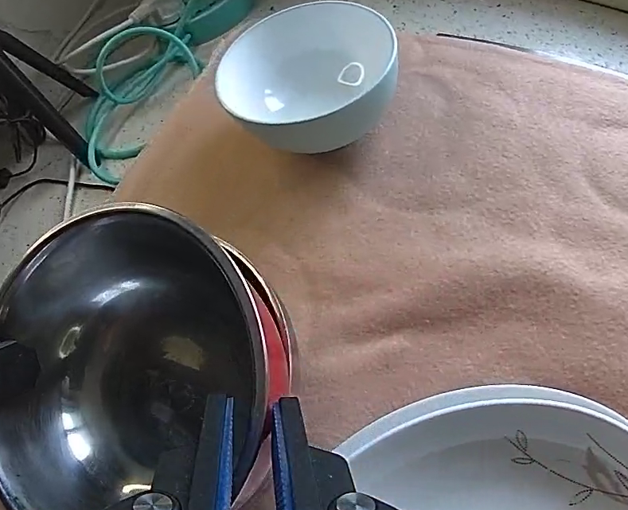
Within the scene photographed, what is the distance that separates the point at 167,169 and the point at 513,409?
0.893 feet

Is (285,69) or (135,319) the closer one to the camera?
(135,319)

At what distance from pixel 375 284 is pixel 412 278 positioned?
0.065ft

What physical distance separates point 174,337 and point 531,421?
135 mm

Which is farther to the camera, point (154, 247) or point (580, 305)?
point (580, 305)

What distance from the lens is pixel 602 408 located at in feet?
0.559

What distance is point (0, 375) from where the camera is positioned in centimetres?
13.4

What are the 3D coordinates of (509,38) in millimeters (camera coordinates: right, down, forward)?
(166, -179, 357)

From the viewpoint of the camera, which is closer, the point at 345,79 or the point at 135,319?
the point at 135,319

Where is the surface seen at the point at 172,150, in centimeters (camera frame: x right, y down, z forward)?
(-10.0, -7.6, 33.9)

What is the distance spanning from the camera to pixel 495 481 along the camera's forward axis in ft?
0.566

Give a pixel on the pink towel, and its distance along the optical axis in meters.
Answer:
(602,260), 0.225 meters

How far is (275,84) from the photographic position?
30.1 centimetres

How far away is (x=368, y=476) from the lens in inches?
6.94

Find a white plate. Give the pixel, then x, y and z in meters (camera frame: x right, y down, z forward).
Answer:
(522, 499), at (0.087, 0.094, 0.166)

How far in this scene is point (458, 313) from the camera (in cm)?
23.5

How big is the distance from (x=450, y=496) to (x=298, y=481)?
0.411 feet

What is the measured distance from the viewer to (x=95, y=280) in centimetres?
16.6

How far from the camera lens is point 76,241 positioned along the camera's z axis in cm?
15.4
